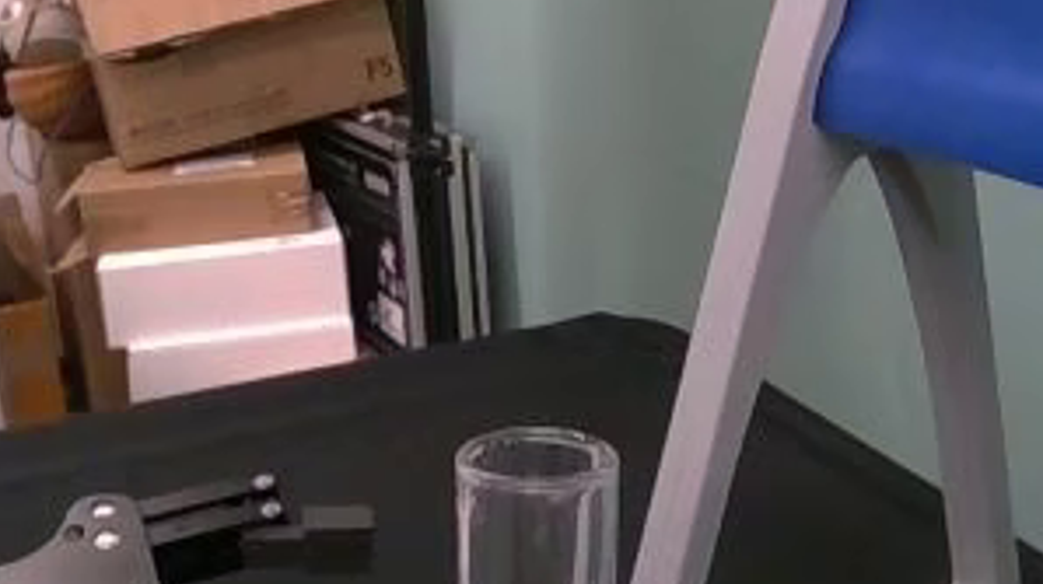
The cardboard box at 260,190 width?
11.1 centimetres
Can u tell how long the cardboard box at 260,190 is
29.2 centimetres
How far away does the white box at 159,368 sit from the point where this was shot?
174.3 centimetres
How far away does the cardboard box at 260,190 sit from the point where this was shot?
177.0 centimetres
